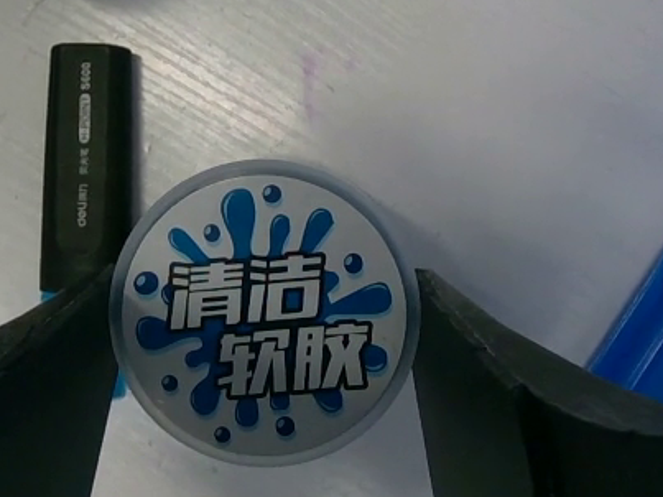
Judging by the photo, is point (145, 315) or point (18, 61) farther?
point (18, 61)

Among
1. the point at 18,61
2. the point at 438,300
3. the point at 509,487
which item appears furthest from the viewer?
the point at 18,61

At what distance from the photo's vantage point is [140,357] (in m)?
0.131

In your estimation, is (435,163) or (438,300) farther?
(435,163)

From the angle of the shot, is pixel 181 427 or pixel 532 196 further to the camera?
pixel 532 196

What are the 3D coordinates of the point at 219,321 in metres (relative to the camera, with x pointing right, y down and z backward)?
(-0.023, 0.015, -0.130)

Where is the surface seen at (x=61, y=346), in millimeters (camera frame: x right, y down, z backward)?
(-43, 16, -103)

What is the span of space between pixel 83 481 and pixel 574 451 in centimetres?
8.8

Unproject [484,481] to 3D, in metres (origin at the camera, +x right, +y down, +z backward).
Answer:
(0.020, 0.031, -0.090)

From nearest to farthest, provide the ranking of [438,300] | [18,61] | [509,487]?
[509,487], [438,300], [18,61]

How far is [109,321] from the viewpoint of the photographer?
0.129m

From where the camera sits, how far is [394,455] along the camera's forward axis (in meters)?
0.209

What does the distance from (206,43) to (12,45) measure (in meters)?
0.060

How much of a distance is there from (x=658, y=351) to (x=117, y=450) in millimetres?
162

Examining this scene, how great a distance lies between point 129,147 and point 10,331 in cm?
9.8

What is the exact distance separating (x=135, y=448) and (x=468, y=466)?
139 mm

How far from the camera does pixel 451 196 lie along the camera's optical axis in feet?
0.651

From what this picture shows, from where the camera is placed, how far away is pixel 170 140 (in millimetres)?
193

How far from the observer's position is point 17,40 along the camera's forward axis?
18.7 cm

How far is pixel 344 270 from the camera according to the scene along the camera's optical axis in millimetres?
129

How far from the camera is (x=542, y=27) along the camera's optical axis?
0.193m

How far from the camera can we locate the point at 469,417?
0.097 m

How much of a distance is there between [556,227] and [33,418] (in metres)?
0.159
